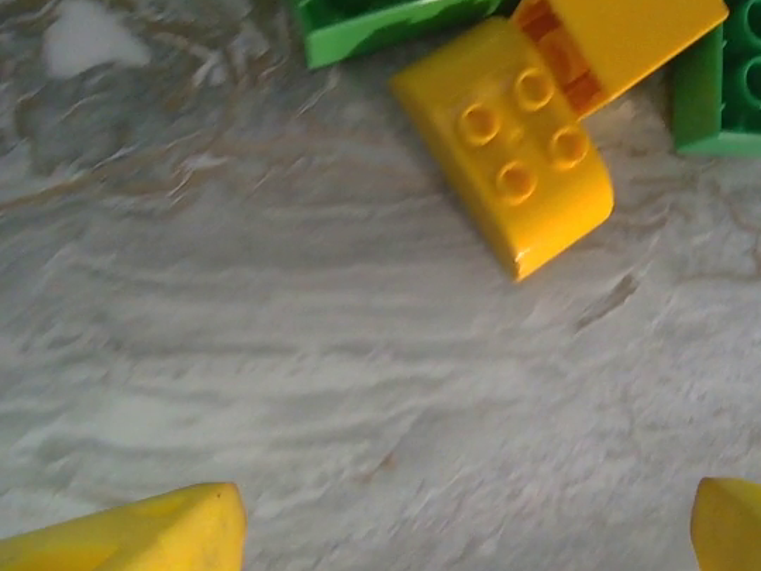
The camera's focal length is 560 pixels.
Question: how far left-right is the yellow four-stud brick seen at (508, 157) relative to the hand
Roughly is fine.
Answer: 1 cm to the right

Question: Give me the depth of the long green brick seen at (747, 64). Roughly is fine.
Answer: 14 cm

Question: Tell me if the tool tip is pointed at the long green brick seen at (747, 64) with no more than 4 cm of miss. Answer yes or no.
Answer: No

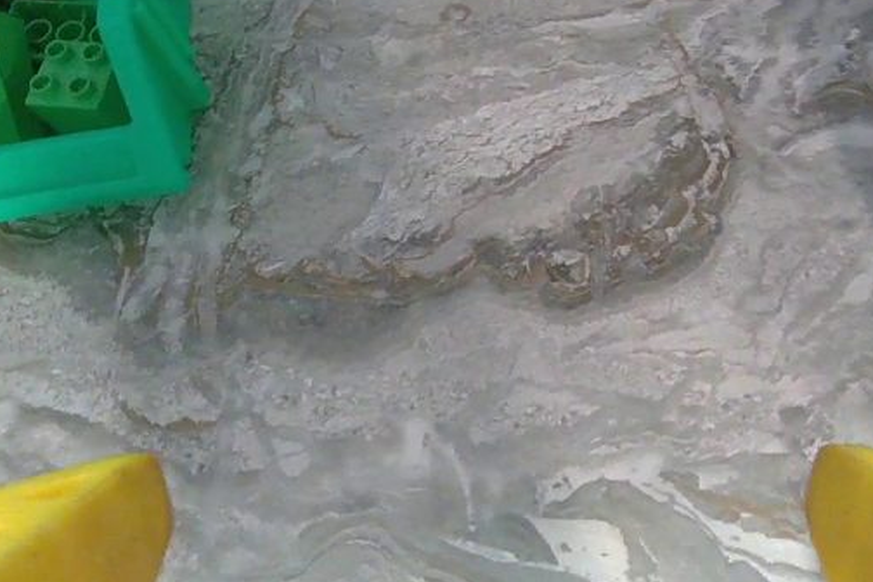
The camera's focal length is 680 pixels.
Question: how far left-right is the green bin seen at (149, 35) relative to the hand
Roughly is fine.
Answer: 12 cm to the left

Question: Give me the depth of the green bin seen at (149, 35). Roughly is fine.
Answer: 24 cm

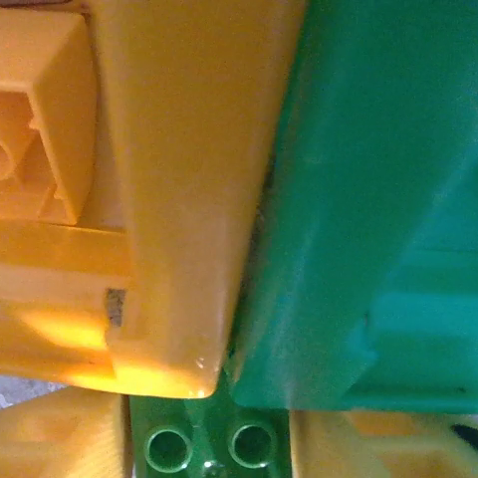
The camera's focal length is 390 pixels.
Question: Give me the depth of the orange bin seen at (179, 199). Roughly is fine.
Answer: 5 cm

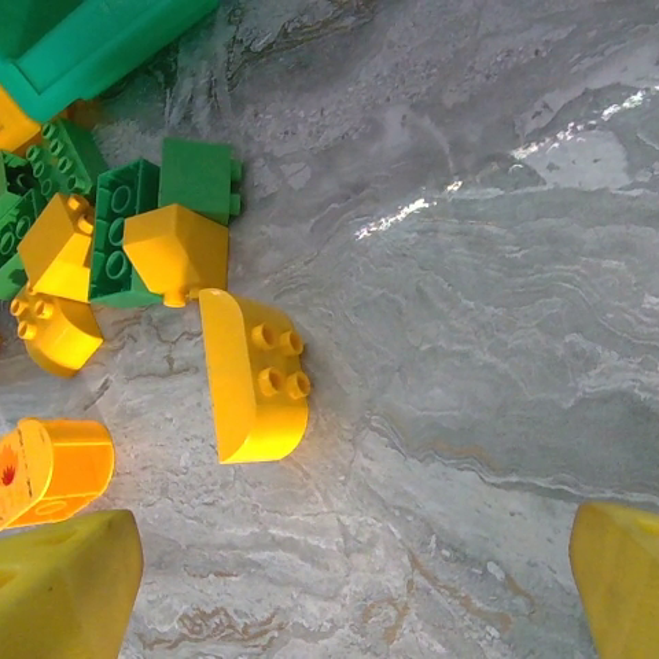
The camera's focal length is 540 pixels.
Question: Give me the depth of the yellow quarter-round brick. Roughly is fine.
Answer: 18 cm

